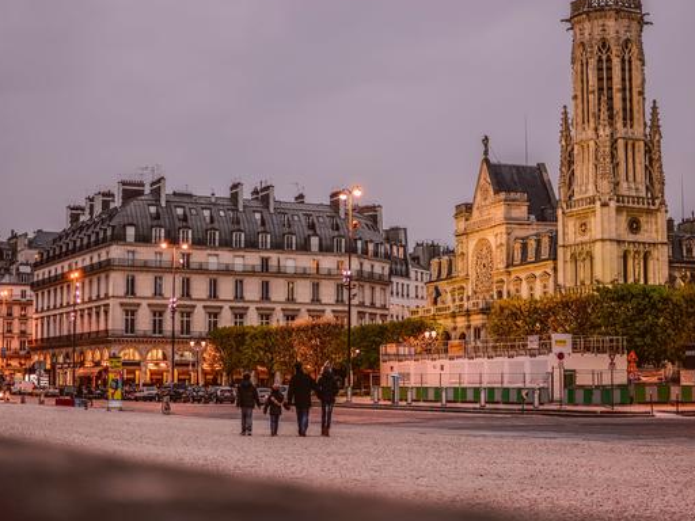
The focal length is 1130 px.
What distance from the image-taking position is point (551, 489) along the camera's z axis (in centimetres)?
1355

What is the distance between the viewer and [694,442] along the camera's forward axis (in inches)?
989

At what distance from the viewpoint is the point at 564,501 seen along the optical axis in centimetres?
1205

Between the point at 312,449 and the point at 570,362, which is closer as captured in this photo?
the point at 312,449

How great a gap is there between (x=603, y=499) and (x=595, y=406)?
45949 mm

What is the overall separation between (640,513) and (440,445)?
11.7m

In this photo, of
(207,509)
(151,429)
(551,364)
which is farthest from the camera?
(551,364)

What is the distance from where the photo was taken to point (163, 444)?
21644 millimetres

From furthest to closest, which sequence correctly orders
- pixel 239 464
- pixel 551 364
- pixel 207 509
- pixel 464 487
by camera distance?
pixel 551 364 → pixel 239 464 → pixel 464 487 → pixel 207 509

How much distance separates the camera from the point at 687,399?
2340 inches

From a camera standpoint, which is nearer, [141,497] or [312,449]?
[141,497]

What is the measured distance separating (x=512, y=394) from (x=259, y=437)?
1520 inches

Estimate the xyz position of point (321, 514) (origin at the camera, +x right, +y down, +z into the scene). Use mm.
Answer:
(-79, 756, 3359)

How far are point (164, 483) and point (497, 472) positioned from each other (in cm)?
1285

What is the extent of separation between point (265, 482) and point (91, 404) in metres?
63.6

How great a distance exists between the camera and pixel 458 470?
16418 mm

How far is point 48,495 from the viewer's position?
3.74m

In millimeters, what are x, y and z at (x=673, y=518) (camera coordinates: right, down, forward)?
(3047, 2414, 10580)

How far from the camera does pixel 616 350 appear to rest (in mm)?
77289

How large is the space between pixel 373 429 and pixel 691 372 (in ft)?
111

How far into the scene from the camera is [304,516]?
3354mm

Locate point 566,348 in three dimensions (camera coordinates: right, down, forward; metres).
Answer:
(11.65, 4.66, 60.25)
